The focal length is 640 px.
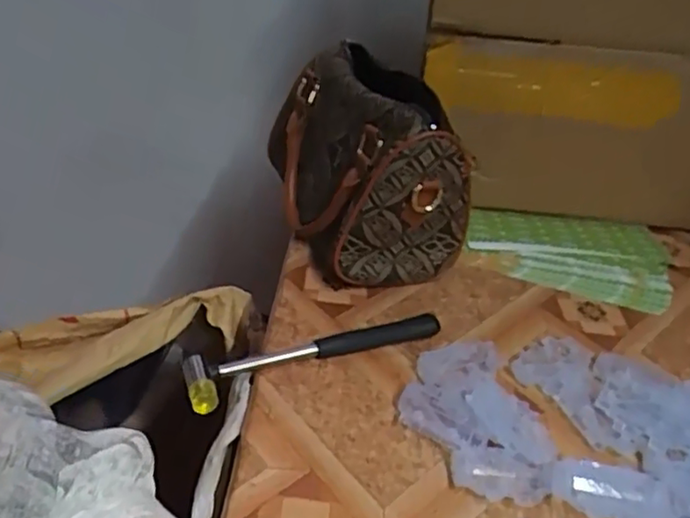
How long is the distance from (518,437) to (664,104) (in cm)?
42.6

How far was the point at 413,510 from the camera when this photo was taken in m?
0.404

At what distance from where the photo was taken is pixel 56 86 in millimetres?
1265

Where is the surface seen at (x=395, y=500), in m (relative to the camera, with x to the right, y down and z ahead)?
(0.032, 0.154, 0.407)

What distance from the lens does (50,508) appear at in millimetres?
248

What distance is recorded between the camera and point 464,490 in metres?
0.418

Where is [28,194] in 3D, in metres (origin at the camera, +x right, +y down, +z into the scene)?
(-0.710, -0.145, 1.434)

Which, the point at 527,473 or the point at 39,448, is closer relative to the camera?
the point at 39,448

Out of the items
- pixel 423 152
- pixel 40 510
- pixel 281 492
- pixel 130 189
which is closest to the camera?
pixel 40 510

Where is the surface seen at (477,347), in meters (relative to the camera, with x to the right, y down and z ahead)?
(0.110, 0.073, 0.528)

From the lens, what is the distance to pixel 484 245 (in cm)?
67.7

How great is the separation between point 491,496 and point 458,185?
26.5 cm

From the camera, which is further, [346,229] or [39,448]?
[346,229]

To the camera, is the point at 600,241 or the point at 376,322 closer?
the point at 376,322

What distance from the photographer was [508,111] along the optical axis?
0.718 metres

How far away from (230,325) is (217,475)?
0.267m

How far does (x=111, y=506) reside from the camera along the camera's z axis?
273 millimetres

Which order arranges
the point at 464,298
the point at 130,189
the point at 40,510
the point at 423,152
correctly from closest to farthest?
the point at 40,510 → the point at 423,152 → the point at 464,298 → the point at 130,189

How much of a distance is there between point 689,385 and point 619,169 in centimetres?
32.5

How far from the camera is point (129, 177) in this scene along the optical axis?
4.444ft

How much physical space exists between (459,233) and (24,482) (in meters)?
0.443

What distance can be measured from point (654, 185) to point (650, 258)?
126 millimetres

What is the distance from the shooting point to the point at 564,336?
0.561 metres
